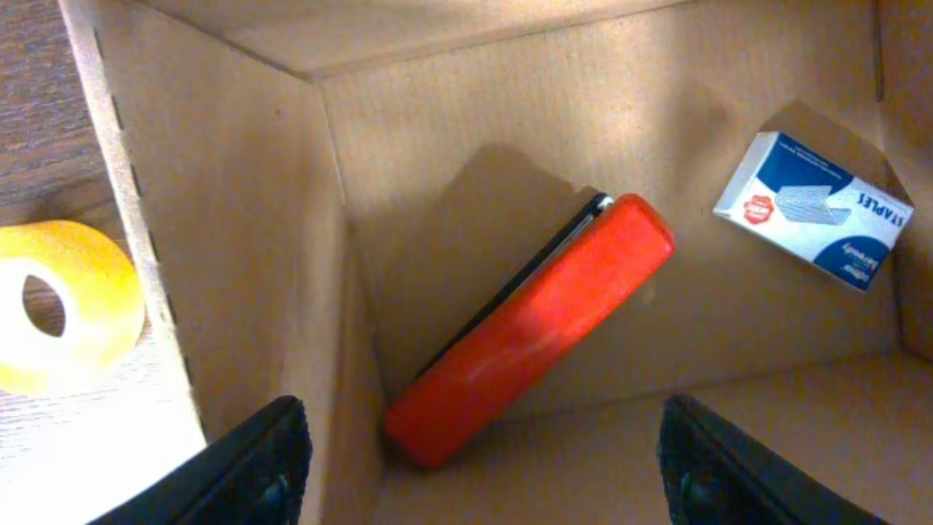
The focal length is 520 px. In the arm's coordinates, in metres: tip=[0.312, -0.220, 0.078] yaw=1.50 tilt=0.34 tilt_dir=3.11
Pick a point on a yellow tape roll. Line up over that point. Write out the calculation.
Yellow tape roll: at (32, 364)
Where the gripper would land: (490, 333)
Error right in the picture ≈ -0.149 m
Error up in the picture ≈ -0.018 m
Picture right, in the arm's axes = (cos(yaw), sin(yaw)) = (cos(1.50), sin(1.50)) = (0.071, 0.997)
Picture up, in the arm's axes = (-sin(yaw), cos(yaw)) = (-0.997, 0.071)
Move = error right · picture right + error up · picture up = -0.149 · (0.071, 0.997) + (-0.018) · (-0.997, 0.071) = (0.007, -0.150) m
Goal = tip + move = (0.312, -0.220) + (0.007, -0.150) = (0.319, -0.370) m
Distance to move = √(0.007² + (-0.150)²) = 0.150 m
Lined up before the move (within 0.02 m)? 0.150 ≥ 0.02, so no
